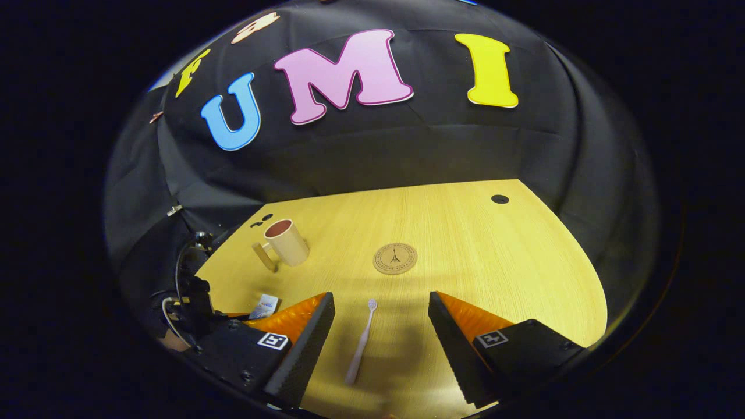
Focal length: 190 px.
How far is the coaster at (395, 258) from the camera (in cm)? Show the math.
Real size ≈ 8.2 cm
Opposite edges: (374, 258), (416, 258)
Apparent size = 416 − 374 = 42 px
Depth = focal length × real size ÷ apparent size = 190 × 8.2 ÷ 42 = 37.1 cm
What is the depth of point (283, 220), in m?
0.40
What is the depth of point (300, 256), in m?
0.39
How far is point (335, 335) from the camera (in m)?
0.23
